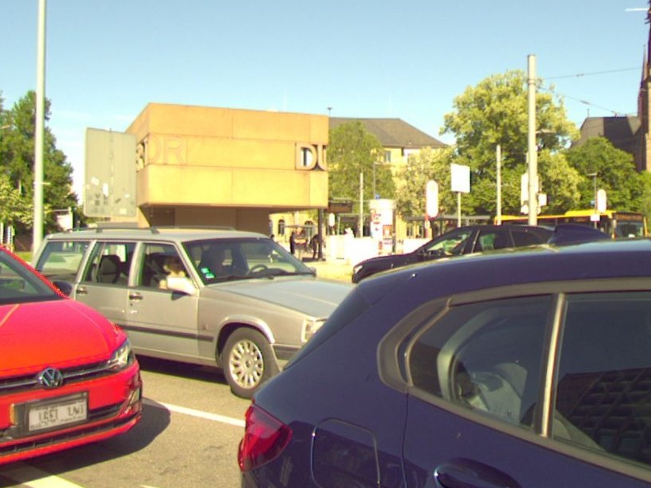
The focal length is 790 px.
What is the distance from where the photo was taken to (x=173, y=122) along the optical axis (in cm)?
3813

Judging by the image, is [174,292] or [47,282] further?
[174,292]

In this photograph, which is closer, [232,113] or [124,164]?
[124,164]

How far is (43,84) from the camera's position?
16536 mm

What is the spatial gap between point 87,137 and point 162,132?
77.9ft

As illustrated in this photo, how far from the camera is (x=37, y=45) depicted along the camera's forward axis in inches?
647

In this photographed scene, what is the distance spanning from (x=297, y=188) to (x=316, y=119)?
3.64 m

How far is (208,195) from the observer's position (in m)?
38.7

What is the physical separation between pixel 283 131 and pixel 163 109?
19.6 ft

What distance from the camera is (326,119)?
134 feet

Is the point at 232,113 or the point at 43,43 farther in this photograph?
the point at 232,113

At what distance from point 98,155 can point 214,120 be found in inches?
956

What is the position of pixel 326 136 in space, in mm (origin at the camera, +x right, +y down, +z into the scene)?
(72, -5447, 40816)

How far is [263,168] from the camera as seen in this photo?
39.6 m

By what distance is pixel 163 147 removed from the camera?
1496 inches

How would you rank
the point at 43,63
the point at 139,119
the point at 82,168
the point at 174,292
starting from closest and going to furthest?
the point at 174,292
the point at 82,168
the point at 43,63
the point at 139,119

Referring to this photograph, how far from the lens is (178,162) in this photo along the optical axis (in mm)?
38235

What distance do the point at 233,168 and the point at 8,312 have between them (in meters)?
34.4

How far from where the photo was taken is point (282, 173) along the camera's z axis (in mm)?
40023

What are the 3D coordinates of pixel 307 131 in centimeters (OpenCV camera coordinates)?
(-89, -565, 4050)

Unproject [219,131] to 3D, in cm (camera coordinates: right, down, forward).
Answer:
(-517, -545, 3889)

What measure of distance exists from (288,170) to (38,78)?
2397 cm

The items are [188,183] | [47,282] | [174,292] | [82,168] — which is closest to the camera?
[47,282]
